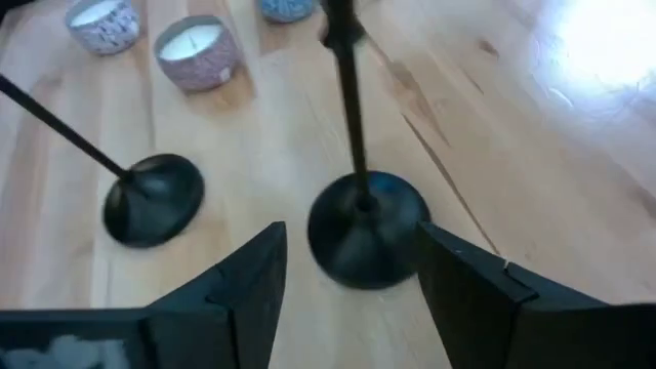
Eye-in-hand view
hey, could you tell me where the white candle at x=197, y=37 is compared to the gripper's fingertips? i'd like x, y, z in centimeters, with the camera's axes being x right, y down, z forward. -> (-11.1, -13.3, 15.1)
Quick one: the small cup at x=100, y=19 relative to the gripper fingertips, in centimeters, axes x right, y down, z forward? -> (-22.0, -17.1, 19.8)
